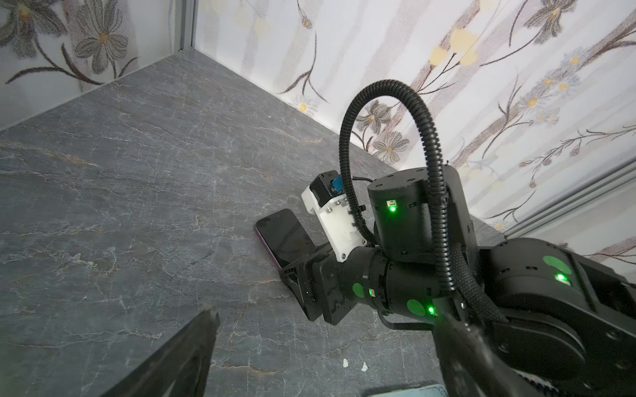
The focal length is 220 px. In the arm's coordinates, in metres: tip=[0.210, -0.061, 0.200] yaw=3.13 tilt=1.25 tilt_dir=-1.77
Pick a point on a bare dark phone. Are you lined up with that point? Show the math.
Bare dark phone: at (286, 239)
Spot straight below the gripper: (225, 375)
Gap right in the image ≈ 0.043 m
Gap up in the image ≈ 0.156 m
Image right, in the arm's axes = (cos(yaw), sin(yaw)) = (cos(3.13), sin(3.13)) = (-1.000, 0.012)
Image up, in the arm's axes = (-sin(yaw), cos(yaw)) = (-0.012, -1.000)
Move = gap right · image right + gap up · image up = 0.043 · (-1.000, 0.012) + 0.156 · (-0.012, -1.000) = (-0.045, -0.155) m
Target = tip + move = (0.210, -0.061) + (-0.045, -0.155) = (0.165, -0.216) m
Distance to move = √((-0.045)² + (-0.155)²) = 0.161 m
Lined up (within 0.02 m)? 0.161 ≥ 0.02, so no
